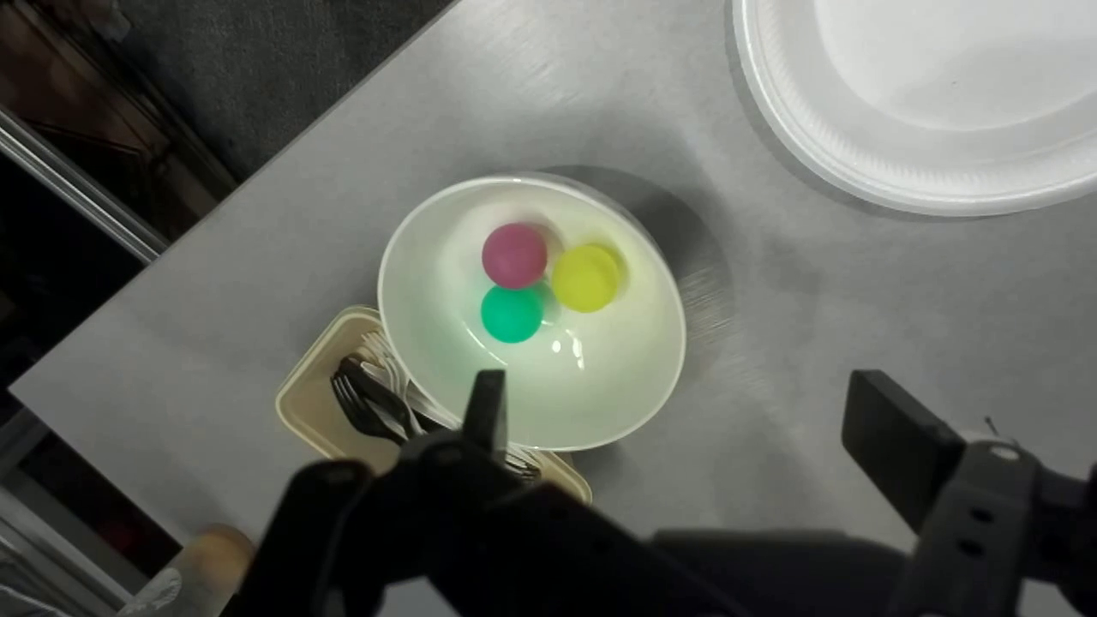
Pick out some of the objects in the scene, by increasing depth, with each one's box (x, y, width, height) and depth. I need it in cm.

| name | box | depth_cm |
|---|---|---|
| white plate | [731, 0, 366, 216] | 30.8 |
| yellow ball | [550, 244, 71, 69] | 36.5 |
| pink ball | [482, 224, 66, 65] | 37.4 |
| green ball | [481, 286, 63, 58] | 38.5 |
| white bowl | [379, 174, 307, 277] | 41.1 |
| beige tray | [276, 306, 316, 198] | 49.0 |

